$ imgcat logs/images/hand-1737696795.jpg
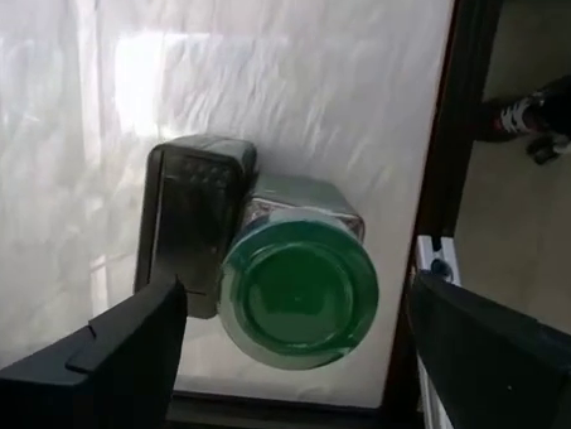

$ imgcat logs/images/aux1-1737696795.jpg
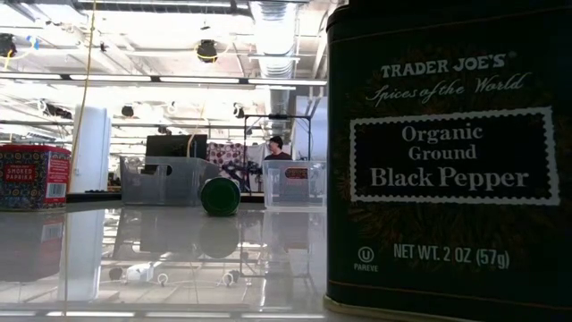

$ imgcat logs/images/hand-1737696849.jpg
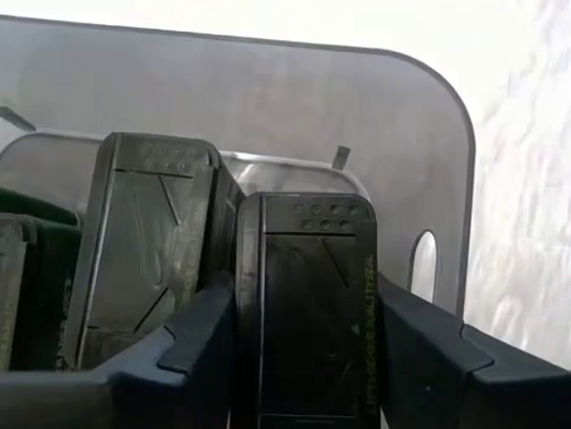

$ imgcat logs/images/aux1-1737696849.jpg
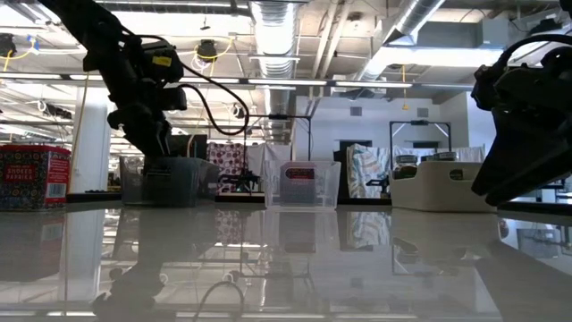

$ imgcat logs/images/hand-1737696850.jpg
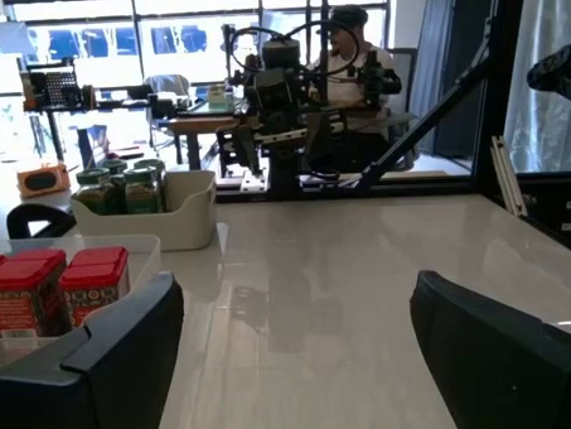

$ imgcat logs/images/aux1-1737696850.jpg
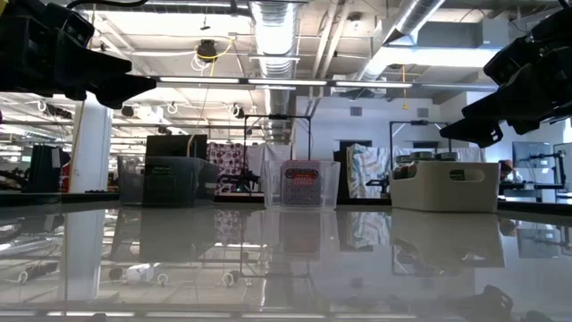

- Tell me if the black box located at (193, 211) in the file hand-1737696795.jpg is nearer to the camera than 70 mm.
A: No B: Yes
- A: No
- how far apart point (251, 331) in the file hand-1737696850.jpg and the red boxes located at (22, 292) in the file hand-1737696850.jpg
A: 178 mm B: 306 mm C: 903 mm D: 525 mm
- A: 178 mm
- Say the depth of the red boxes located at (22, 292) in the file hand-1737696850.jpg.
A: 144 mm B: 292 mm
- B: 292 mm
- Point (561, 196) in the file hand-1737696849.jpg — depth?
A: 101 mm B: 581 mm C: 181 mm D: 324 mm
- C: 181 mm
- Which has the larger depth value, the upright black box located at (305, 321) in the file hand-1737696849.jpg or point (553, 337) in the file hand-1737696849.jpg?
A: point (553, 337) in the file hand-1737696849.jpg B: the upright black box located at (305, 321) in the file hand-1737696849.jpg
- A: point (553, 337) in the file hand-1737696849.jpg
